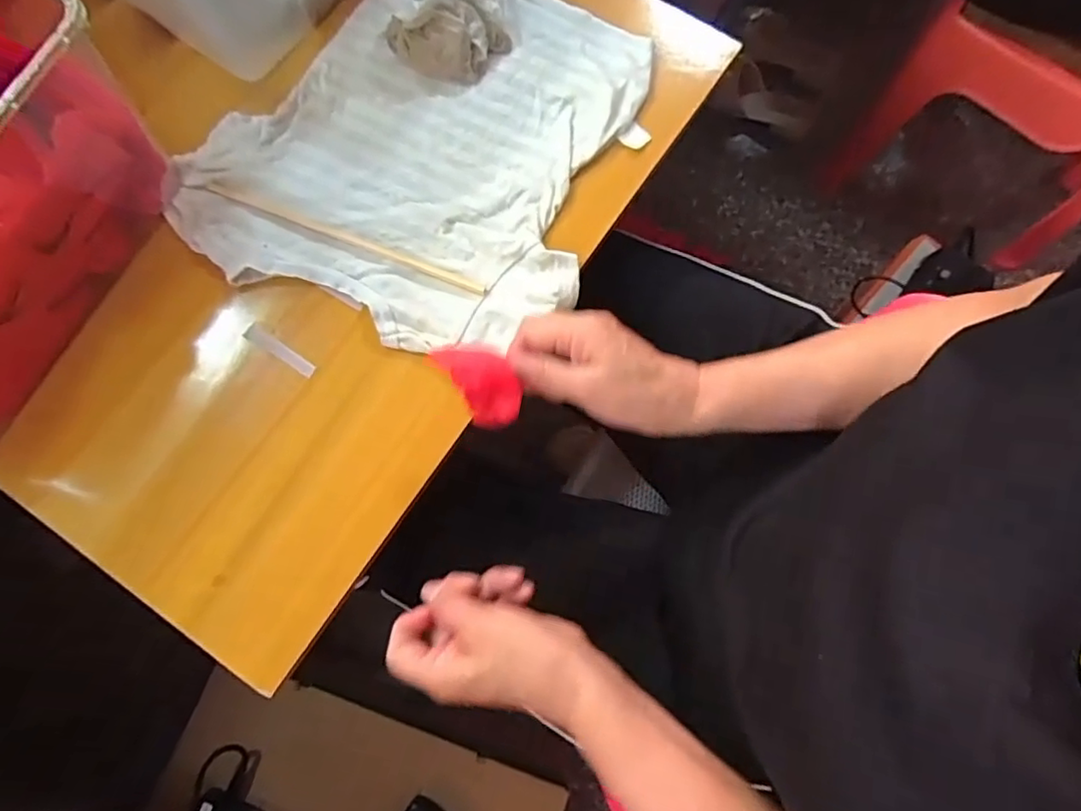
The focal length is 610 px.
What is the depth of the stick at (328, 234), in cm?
45.6
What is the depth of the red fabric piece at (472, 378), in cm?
37.1
